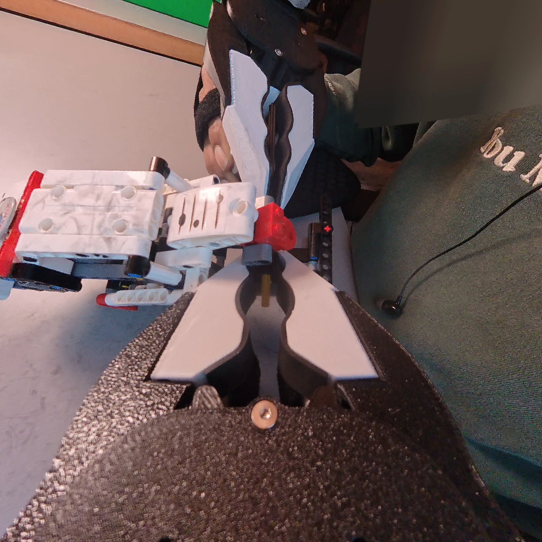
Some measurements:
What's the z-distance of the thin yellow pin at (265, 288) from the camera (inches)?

4.7 inches

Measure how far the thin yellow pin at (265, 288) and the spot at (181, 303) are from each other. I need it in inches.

1.8 inches

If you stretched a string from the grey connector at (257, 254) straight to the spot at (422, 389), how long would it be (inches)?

2.9 inches

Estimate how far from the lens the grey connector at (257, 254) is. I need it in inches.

4.0 inches

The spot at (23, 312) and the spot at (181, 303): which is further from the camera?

The spot at (23, 312)

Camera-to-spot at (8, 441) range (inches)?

4.8 inches

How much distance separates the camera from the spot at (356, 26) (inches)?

38.2 inches

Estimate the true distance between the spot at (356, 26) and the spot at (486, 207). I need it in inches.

50.9 inches

